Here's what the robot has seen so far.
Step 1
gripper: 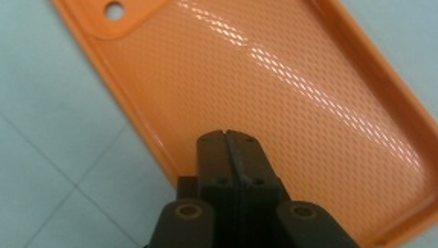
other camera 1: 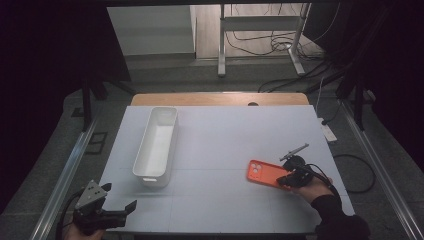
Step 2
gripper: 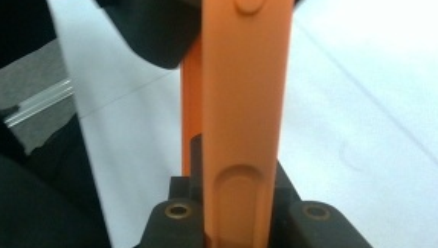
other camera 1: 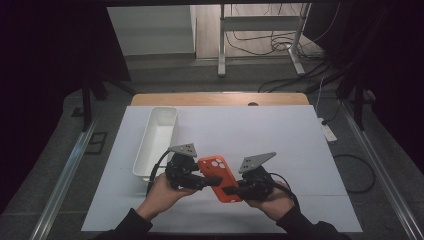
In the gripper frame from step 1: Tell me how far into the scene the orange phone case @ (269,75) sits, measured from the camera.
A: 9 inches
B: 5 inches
B

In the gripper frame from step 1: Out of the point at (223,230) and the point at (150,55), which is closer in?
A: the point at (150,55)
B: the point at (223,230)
B

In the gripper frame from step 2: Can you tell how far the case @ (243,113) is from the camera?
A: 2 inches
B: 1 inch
A

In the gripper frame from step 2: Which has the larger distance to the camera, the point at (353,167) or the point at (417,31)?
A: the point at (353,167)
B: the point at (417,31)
B

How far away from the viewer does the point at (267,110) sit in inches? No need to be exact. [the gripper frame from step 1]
5 inches

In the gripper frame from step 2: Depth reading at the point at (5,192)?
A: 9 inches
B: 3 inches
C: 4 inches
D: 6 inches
A

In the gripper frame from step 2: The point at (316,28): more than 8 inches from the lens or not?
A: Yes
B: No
A

